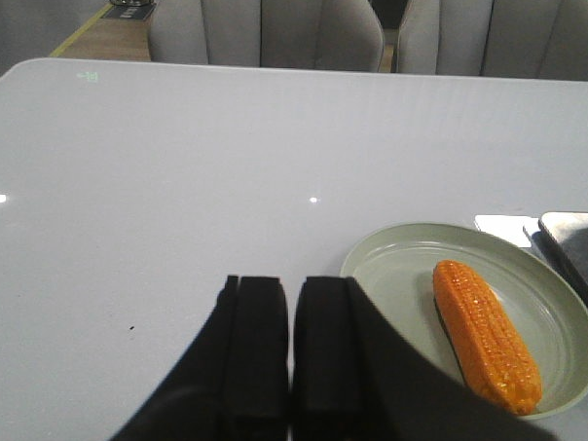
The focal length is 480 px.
The depth gap between pixel <147, 129> and the farther pixel <580, 5> is 39.6 centimetres.
The depth gap between pixel <220, 225> and the farther pixel <140, 165> is 7.7 centimetres.
The depth gap between pixel <100, 244> and the farther pixel <321, 121> is 22.8 centimetres.
The z-distance from the camera to pixel <341, 153> is 61.2 centimetres.
The distance from pixel <140, 165> to pixel <220, 225> is 14.8 centimetres.
The direct distance between pixel <321, 121> and pixel <341, 153> works out to 9.0 centimetres.
